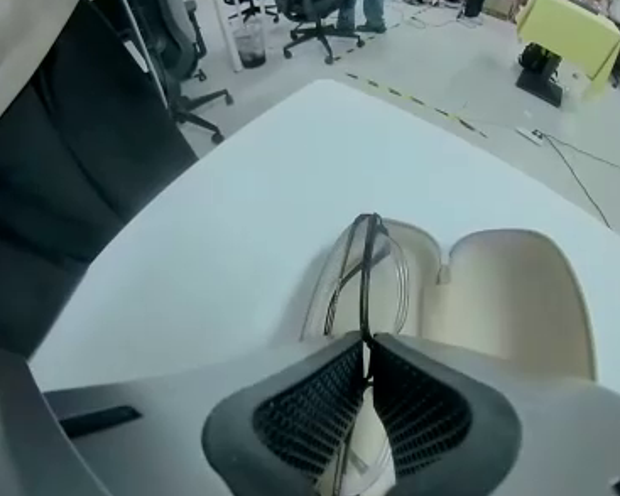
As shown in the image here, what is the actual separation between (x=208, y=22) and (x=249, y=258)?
11.825 feet

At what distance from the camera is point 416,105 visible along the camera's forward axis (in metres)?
1.329

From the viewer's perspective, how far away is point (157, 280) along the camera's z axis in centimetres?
20.0

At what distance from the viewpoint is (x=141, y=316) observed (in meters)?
0.191

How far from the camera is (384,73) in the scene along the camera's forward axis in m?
1.508

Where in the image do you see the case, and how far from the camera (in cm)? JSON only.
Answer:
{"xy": [516, 306], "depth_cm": 12.0}

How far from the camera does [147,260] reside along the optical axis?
0.209 m

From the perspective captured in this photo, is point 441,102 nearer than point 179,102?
Yes

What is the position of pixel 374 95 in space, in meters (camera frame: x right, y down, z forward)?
(0.381, -0.982, 1.413)

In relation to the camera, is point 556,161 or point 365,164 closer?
point 365,164

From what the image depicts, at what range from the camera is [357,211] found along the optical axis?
7.71 inches

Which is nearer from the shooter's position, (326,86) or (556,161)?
(326,86)

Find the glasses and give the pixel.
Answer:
(365, 260)

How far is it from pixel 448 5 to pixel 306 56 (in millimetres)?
2457

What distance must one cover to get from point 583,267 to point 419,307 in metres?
0.160

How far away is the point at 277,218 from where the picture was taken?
0.673 ft

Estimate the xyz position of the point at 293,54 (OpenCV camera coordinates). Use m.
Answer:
(-0.209, -1.553, 1.751)

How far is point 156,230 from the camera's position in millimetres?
220

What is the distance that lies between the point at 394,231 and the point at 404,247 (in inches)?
0.61
